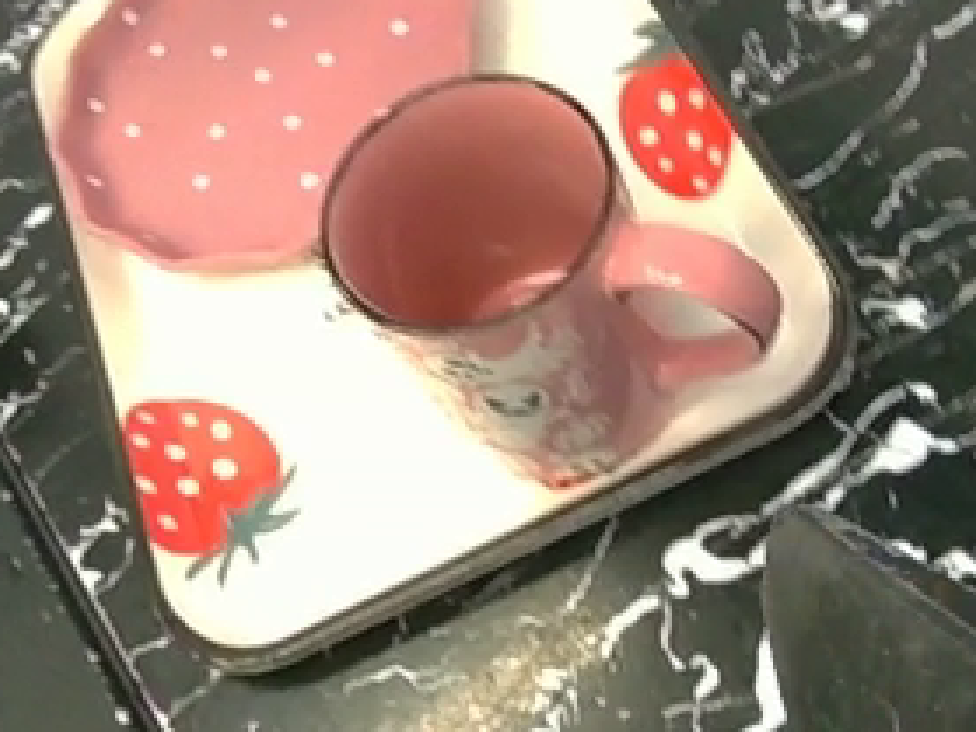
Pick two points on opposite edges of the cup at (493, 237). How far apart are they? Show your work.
True size ≈ 13.3 cm
Edge pixels: (367, 126), (677, 400)
Apparent size = sqrt((677 - 367)^2 + (400 - 126)^2) = 414 px
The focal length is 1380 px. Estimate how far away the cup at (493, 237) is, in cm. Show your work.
Distance from the camera = focal length * true size / apparent size = 1380 * 13.3 / 414 = 44.3 cm
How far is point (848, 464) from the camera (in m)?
0.44
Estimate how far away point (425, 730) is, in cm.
45.1
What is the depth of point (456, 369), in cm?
38.8
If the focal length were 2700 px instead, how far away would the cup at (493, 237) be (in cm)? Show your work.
Distance from the camera = focal length * true size / apparent size = 2700 * 13.3 / 414 = 86.7 cm
